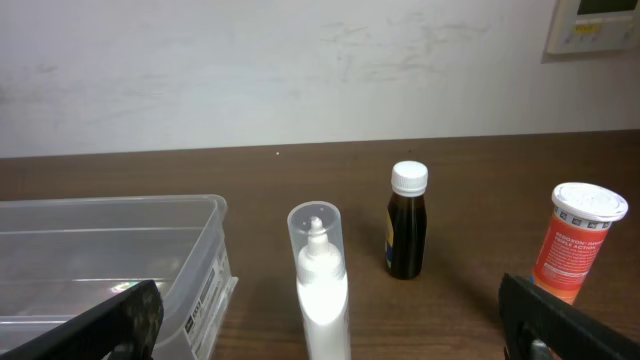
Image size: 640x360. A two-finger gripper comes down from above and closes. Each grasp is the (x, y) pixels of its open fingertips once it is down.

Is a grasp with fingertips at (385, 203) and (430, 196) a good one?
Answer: Yes

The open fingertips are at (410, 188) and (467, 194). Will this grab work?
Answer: No

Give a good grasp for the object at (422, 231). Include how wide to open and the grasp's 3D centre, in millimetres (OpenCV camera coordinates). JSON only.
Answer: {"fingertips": [[378, 198], [436, 202]], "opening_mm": 51, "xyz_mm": [80, 19, 291]}

